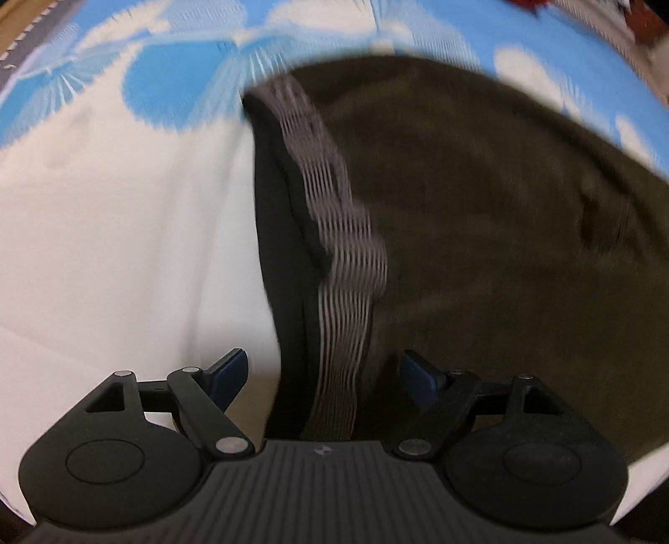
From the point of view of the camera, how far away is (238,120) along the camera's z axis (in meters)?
0.225

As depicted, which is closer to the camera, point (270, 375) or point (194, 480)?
point (194, 480)

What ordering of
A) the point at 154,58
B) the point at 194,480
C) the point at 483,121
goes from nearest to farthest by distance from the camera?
the point at 194,480, the point at 483,121, the point at 154,58

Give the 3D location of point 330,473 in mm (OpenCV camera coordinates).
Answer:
(1, 39, 52)

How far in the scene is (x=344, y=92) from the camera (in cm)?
19.9

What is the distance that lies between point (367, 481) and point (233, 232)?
17.6cm

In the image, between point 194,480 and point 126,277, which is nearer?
point 194,480

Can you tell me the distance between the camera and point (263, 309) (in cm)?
18.3

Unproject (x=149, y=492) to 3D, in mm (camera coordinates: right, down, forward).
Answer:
(-32, 40, 39)

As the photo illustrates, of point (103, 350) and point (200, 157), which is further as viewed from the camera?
point (200, 157)

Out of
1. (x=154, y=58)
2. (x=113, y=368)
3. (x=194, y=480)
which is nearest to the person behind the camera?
(x=194, y=480)

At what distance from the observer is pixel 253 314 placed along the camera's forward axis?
18.2cm

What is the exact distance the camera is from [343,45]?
27.0 centimetres

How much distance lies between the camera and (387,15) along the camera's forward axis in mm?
305

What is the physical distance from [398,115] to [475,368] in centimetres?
17.9

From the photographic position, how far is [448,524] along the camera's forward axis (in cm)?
3.6

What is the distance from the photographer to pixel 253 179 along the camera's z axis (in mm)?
205

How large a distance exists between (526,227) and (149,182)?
28.6 centimetres

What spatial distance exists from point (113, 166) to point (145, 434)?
9.43 inches

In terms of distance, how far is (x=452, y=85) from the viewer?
20.7 centimetres

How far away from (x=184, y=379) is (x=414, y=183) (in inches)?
6.69

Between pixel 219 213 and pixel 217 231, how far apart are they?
1.3cm

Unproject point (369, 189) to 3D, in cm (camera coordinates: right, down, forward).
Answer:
(2.8, -5.3, 18.4)
